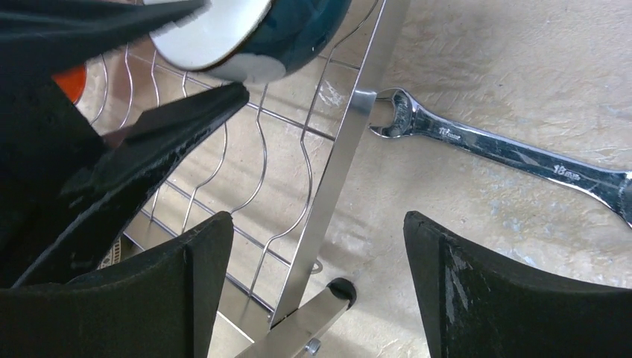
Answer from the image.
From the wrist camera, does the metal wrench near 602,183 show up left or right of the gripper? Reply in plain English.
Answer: Looks like right.
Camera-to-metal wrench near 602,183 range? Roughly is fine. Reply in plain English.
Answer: Approximately 16 centimeters.
